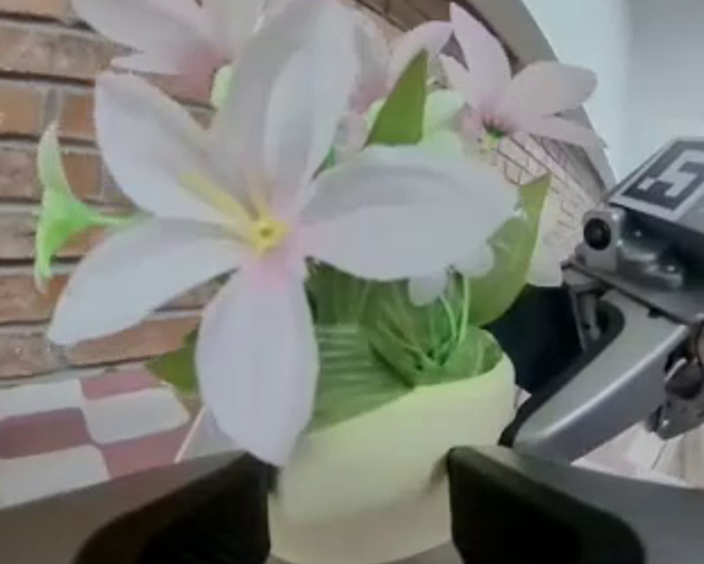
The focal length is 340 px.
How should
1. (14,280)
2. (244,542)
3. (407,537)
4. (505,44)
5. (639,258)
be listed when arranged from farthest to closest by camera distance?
1. (505,44)
2. (14,280)
3. (639,258)
4. (407,537)
5. (244,542)

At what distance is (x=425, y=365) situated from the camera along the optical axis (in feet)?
0.32

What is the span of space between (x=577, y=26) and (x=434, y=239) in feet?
3.94

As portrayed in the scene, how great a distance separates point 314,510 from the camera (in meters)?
0.09

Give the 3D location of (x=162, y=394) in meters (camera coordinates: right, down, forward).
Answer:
(-0.194, 0.116, 0.313)

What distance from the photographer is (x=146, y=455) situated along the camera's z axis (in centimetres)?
22.7

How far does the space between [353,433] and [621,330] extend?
120 mm

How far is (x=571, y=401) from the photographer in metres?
0.10

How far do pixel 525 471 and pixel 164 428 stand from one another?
0.977 feet

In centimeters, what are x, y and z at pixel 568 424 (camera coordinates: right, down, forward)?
(7.2, 4.7, 9.9)

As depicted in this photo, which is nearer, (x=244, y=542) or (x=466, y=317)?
(x=244, y=542)

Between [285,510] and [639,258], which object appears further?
[639,258]

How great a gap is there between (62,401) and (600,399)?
0.40 metres

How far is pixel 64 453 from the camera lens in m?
0.20

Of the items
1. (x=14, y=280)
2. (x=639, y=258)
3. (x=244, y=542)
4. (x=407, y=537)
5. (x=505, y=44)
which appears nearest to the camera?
(x=244, y=542)

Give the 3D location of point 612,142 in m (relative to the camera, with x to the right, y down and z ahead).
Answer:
(1.270, -0.681, 1.392)

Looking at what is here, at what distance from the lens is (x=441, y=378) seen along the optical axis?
0.10 m

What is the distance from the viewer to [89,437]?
0.22 metres

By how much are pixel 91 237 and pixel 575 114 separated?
130.8cm

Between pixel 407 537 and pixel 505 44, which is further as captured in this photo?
pixel 505 44

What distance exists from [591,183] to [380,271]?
86.40 inches

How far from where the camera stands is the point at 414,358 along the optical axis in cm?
9.8

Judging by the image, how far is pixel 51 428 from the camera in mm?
216
